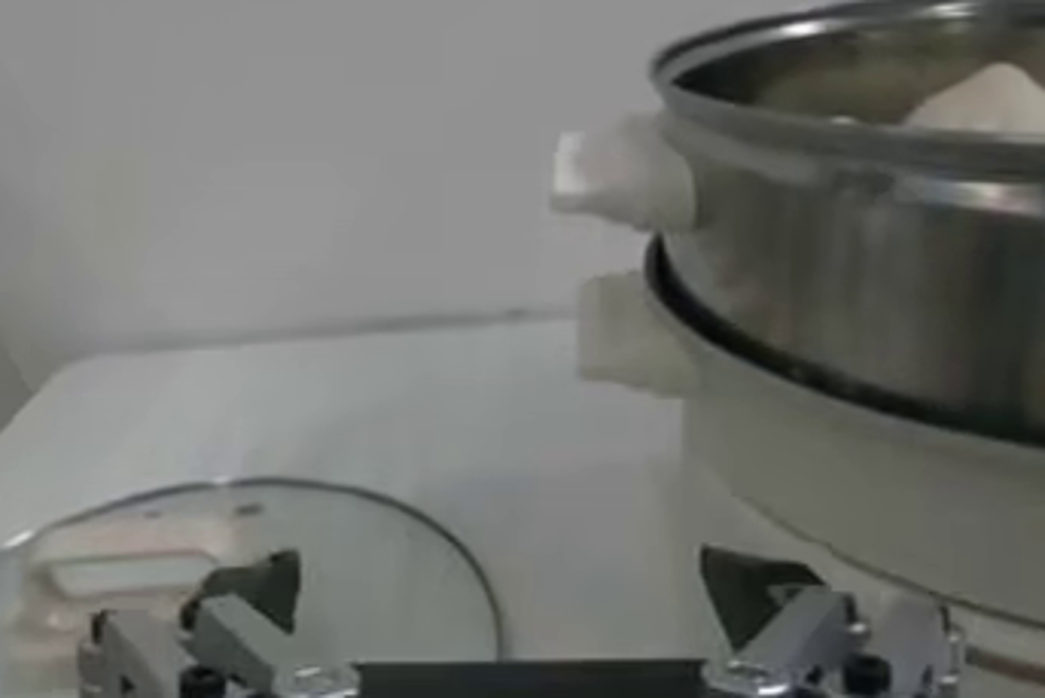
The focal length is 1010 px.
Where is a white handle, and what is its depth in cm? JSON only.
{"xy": [619, 172], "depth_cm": 32.0}
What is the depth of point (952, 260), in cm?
23.4
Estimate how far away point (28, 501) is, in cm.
55.9
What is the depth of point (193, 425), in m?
0.62
